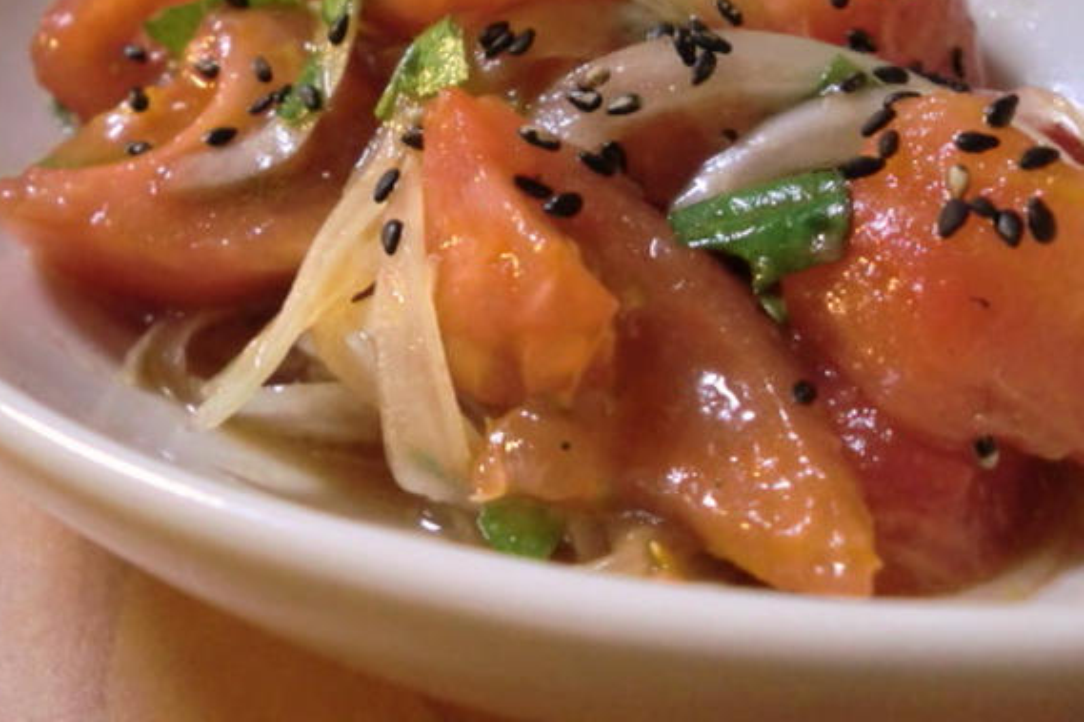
The sliced onion at [418, 362] lies at roughly 26.3 centimetres from the camera.
The estimated width of the sliced onion at [418, 362] is 0.8 centimetres.
Seen from the camera, the basil leaf at [772, 225] lies at a depth of 26.5 centimetres.
